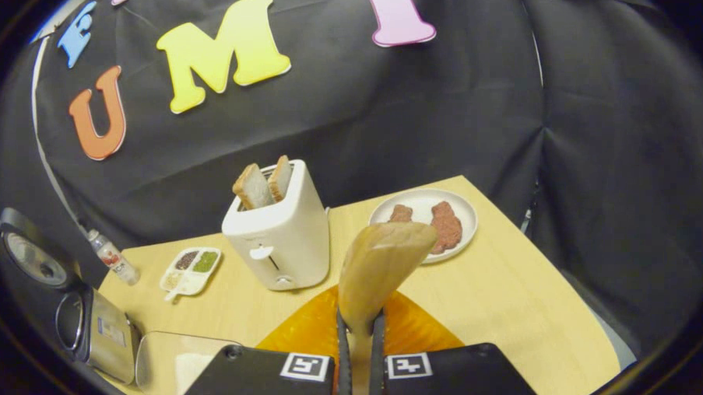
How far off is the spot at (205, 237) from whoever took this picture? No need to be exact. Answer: About 60 centimeters from the camera.
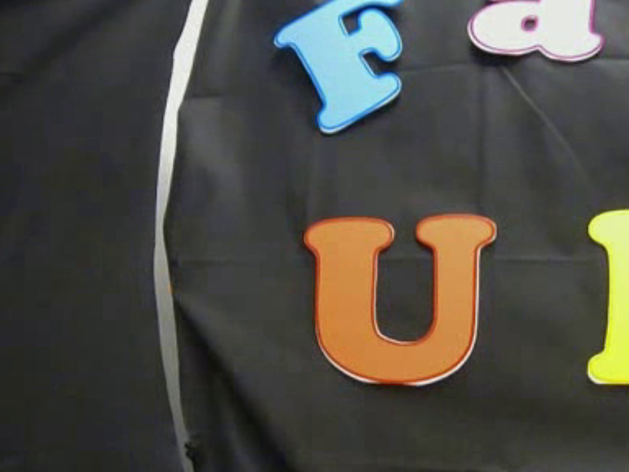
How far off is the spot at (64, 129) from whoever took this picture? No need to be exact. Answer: About 87 centimeters from the camera.
